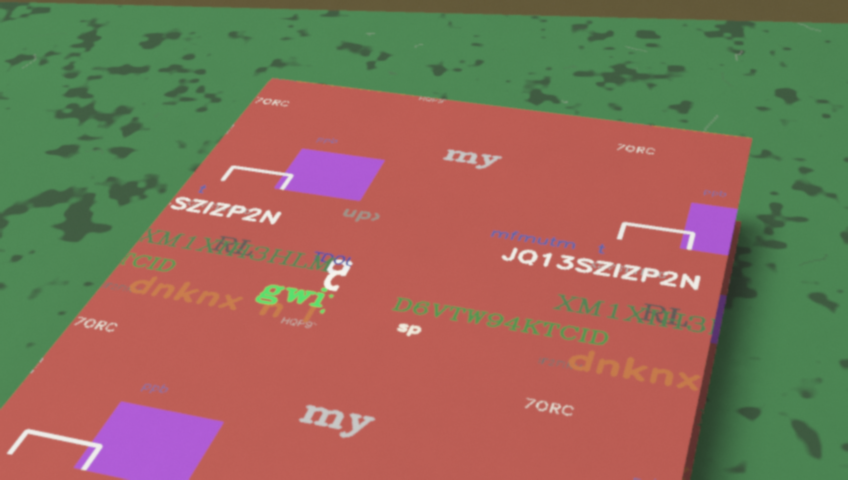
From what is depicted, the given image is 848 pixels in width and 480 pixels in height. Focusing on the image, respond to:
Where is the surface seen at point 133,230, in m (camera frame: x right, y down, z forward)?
(-0.070, -0.002, 0.324)

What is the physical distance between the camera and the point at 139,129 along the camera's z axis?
1.192ft

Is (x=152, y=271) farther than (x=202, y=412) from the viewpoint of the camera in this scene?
Yes

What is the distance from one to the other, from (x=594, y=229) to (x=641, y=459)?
0.067m

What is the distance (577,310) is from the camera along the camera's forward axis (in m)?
0.255

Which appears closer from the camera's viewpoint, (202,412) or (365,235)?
(202,412)

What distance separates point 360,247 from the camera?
0.274 metres

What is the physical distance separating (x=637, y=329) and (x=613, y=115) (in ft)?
0.404

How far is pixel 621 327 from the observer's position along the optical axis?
251 mm

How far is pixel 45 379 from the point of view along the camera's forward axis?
243 mm

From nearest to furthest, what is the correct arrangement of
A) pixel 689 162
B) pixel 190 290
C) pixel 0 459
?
pixel 0 459 < pixel 190 290 < pixel 689 162

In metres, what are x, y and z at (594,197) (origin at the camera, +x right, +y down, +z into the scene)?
(0.036, -0.009, 0.287)

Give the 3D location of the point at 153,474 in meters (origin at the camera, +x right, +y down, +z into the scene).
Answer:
(-0.045, 0.039, 0.223)

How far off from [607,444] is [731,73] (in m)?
0.183

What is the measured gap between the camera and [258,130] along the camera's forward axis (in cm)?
31.4

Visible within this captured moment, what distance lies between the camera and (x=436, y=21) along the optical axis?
16.20 inches

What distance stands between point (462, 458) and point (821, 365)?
93mm

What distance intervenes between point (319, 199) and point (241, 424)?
2.78 inches

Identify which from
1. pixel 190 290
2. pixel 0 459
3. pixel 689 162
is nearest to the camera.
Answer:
pixel 0 459

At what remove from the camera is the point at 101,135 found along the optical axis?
36.1 centimetres

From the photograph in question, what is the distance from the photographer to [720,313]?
29.0 centimetres

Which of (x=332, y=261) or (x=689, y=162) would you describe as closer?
(x=332, y=261)
